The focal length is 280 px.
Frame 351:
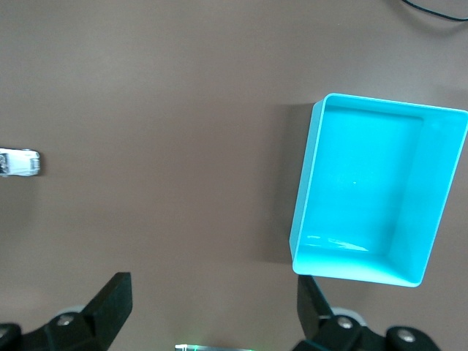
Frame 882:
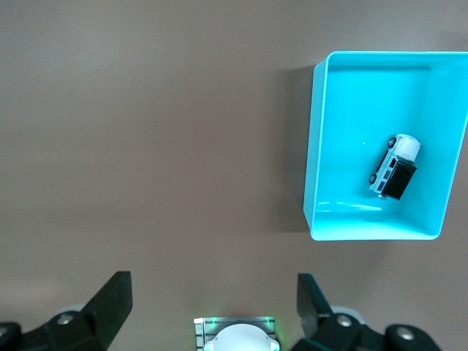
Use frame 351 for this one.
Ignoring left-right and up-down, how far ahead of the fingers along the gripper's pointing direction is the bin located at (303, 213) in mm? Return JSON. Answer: {"estimate_mm": 321}
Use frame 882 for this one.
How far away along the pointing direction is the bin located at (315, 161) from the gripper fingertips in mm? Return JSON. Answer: {"estimate_mm": 323}
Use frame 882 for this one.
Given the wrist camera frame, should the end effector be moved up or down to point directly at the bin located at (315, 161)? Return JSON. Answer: {"estimate": "up"}
